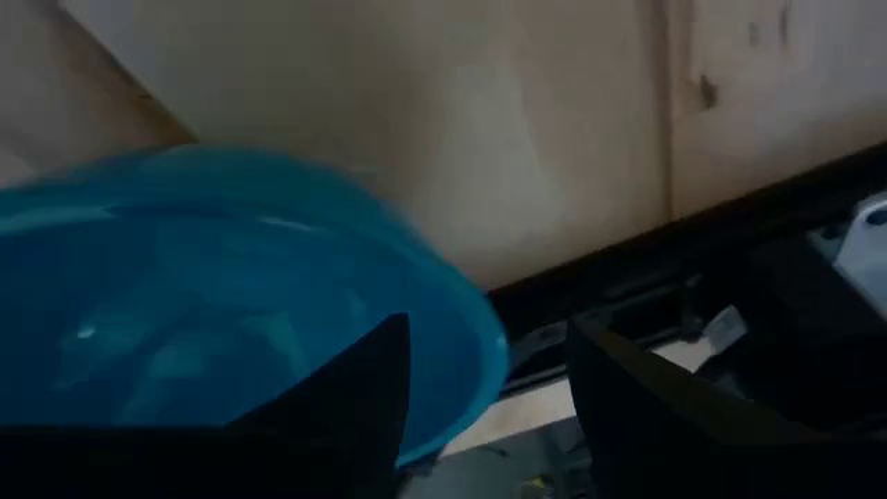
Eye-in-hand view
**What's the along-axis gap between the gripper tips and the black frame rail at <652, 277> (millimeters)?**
Around 91 millimeters to go.

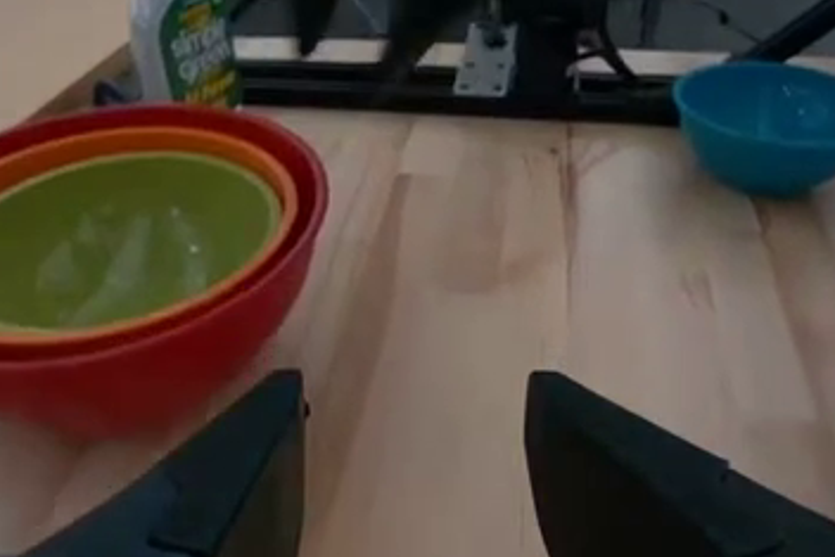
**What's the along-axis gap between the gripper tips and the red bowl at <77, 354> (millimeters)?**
Around 210 millimeters to go.

